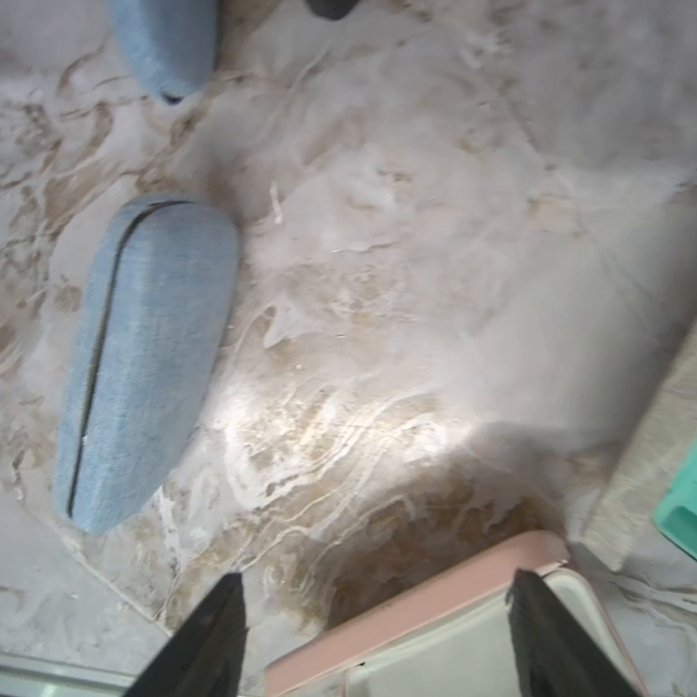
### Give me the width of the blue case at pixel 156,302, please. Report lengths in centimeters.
5.8cm.

